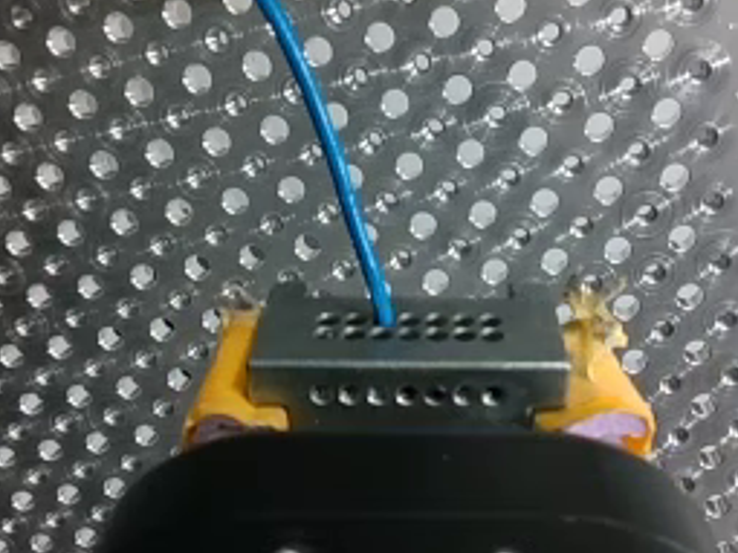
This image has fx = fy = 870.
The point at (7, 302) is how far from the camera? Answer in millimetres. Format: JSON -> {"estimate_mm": 321}
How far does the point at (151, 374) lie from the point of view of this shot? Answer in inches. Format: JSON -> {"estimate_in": 12.7}
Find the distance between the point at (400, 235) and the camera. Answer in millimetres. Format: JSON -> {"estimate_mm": 293}
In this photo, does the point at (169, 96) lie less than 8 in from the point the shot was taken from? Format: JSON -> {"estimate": false}
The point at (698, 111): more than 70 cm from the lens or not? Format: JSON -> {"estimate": false}
